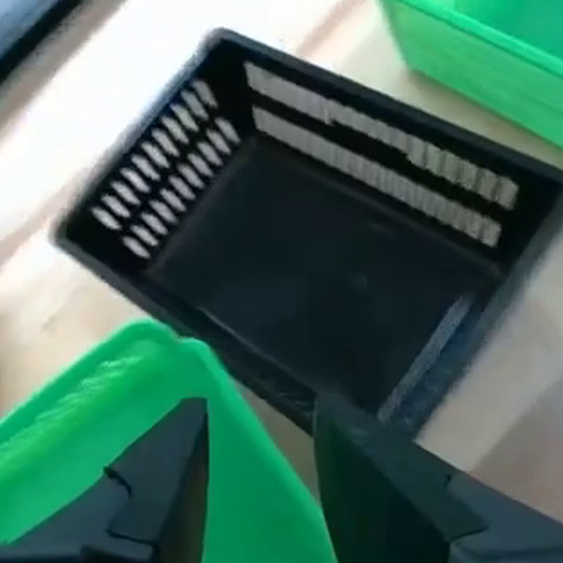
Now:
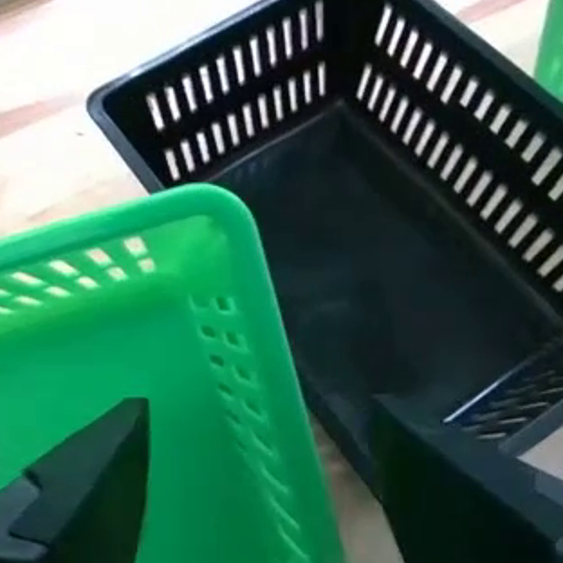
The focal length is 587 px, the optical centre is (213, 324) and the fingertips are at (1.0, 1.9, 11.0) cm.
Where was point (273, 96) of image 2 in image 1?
[192, 161]
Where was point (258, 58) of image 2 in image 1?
[167, 141]
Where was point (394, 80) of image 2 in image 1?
[277, 113]
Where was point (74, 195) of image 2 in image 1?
[72, 295]
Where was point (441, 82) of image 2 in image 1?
[311, 106]
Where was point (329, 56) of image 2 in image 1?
[224, 110]
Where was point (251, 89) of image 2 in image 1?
[173, 165]
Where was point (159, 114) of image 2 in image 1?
[108, 217]
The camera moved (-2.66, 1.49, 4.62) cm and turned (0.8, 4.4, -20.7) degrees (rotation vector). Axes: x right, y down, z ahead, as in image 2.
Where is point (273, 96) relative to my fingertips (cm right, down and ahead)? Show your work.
Match in image 1: (192, 161)
Lens distortion: small
With the camera's turn undone = (192, 161) rotated by (-0.8, -4.4, 20.7) degrees = (205, 164)
Shift in x = 205 - 273 = -68 px
Pixels from centre = 205 - 213 = -8 px
Depth = (focal length * move right - pixels from centre * move ahead) / shift = (587 * (-2.66) - (-8) * 4.62) / (-68) = (-1561.42 - (-36.96)) / (-68) = -1524.46 / (-68) = 22.4 cm
Right of the camera = (x - centre x) * depth / focal length = (273 - 213) * 22.4 / 587 = 2.3 cm
Down from the camera = (y - centre y) * depth / focal length = (96 - 324) * 22.4 / 587 = -8.7 cm
Offset = (right, down, depth) - fingertips = (2.3, -8.7, 22.4) - (1.0, 1.9, 11.0) = (1.3, -10.6, 11.4) cm
Would the fingertips close on that exact spot? no
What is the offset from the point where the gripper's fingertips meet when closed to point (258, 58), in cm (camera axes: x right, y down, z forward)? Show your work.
Match in image 1: (167, 141)
Lens distortion: small
With the camera's turn undone = (167, 141) rotated by (-0.8, -4.4, 20.7) degrees = (189, 136)
Shift in y = 136 - 58 = 78 px
Pixels from centre = 136 - 324 = -188 px
Depth = (focal length * move down - pixels from centre * move ahead) / shift = (587 * 1.49 - (-188) * 4.62) / 78 = (874.63 - (-868.56)) / 78 = 1743.19 / 78 = 22.3 cm
Right of the camera = (x - centre x) * depth / focal length = (258 - 213) * 22.3 / 587 = 1.7 cm
Down from the camera = (y - centre y) * depth / focal length = (58 - 324) * 22.3 / 587 = -10.1 cm
Offset = (right, down, depth) - fingertips = (1.7, -10.1, 22.3) - (1.0, 1.9, 11.0) = (0.7, -12.0, 11.3) cm
Would the fingertips close on that exact spot? no
